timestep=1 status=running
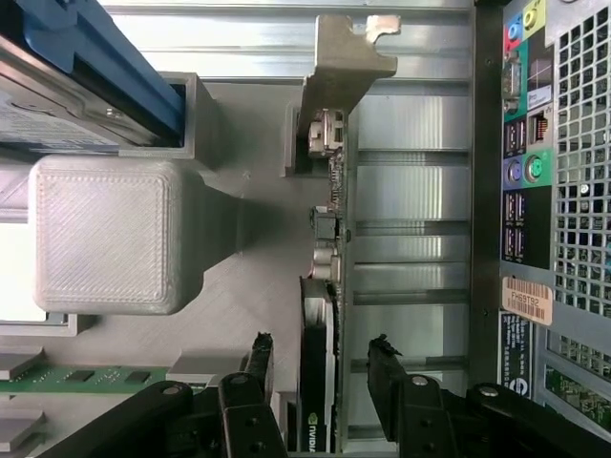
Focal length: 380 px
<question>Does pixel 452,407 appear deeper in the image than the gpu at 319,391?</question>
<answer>no</answer>
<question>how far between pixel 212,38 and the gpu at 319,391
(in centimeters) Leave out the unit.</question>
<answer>18.9</answer>
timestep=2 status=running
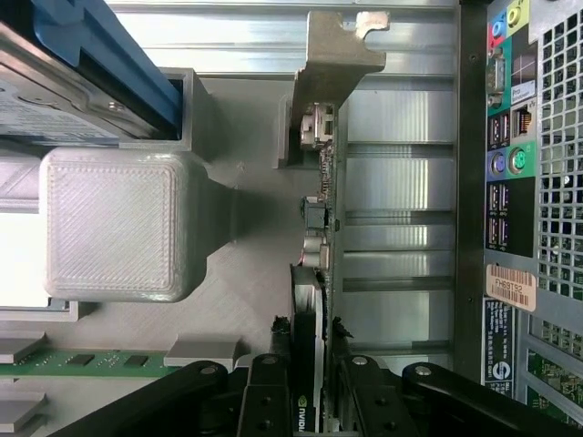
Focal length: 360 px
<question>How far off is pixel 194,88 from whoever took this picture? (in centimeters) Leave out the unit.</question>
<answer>16.5</answer>
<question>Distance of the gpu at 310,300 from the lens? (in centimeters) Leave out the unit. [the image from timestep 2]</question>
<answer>13.3</answer>
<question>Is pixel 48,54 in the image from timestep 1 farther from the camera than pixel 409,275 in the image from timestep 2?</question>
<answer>no</answer>
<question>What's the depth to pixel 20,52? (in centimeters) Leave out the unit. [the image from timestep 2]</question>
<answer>7.8</answer>
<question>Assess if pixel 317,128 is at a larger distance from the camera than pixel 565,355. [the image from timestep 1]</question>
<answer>no</answer>
